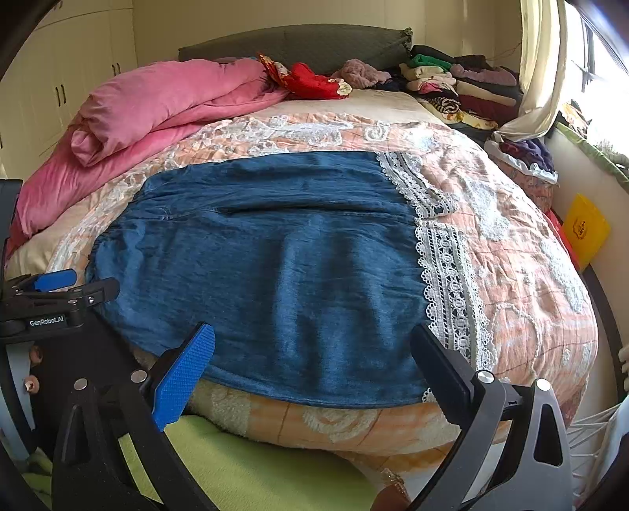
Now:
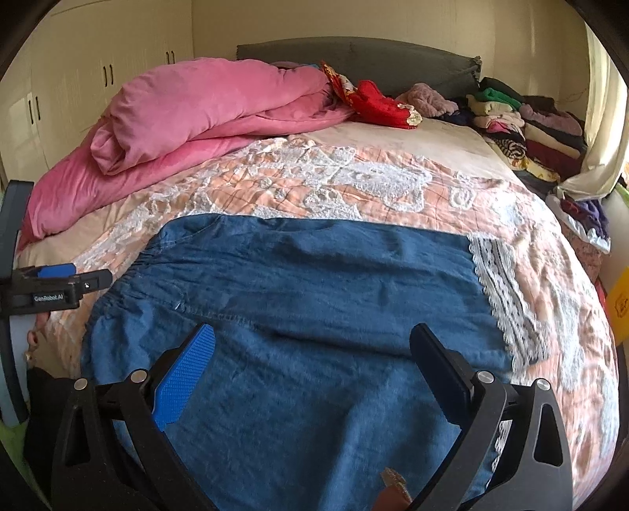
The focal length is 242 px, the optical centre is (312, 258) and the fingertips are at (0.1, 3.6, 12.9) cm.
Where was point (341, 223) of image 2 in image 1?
[274, 155]
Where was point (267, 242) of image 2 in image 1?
[222, 169]
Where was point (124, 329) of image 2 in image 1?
[124, 238]
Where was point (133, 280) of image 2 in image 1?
[127, 213]
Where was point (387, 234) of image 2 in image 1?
[307, 156]
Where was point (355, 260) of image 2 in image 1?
[283, 169]
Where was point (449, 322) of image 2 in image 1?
[356, 192]
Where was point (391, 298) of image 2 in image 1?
[311, 187]
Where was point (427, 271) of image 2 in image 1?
[338, 170]
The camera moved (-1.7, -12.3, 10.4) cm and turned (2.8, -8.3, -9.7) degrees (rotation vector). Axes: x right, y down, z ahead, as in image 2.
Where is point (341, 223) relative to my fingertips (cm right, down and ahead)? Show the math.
Same point in image 1: (274, 155)
Lens distortion: too large to triangulate
Estimated depth ~ 30.3 cm
Right of the camera ~ 3.8 cm
Down from the camera ~ -4.4 cm
From the fingertips = (right, down, depth) - fingertips = (3.8, -4.4, 30.3) - (0.1, 3.6, 12.9) = (3.7, -8.0, 17.4) cm
Between the fingers? no
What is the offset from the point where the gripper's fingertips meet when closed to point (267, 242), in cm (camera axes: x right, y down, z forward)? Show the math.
Same point in image 1: (222, 169)
Lens distortion: too large to triangulate
Estimated depth ~ 26.6 cm
Right of the camera = (x - centre x) * depth / focal length = (267 - 312) * 26.6 / 242 = -4.9 cm
Down from the camera = (y - centre y) * depth / focal length = (242 - 258) * 26.6 / 242 = -1.8 cm
From the fingertips = (right, down, depth) - fingertips = (-4.9, -1.8, 26.6) - (0.1, 3.6, 12.9) = (-5.0, -5.4, 13.7) cm
Between the fingers? no
